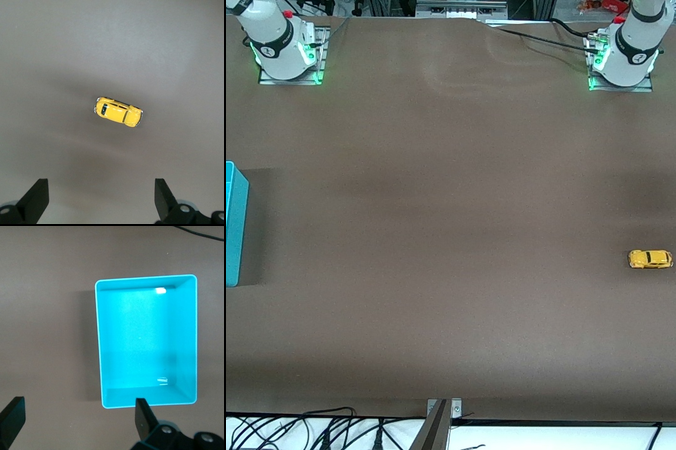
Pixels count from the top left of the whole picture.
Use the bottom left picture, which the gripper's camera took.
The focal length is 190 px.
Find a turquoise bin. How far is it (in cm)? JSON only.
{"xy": [147, 338], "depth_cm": 54.9}
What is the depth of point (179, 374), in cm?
53.4
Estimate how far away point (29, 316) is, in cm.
55.2
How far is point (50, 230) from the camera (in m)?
0.522
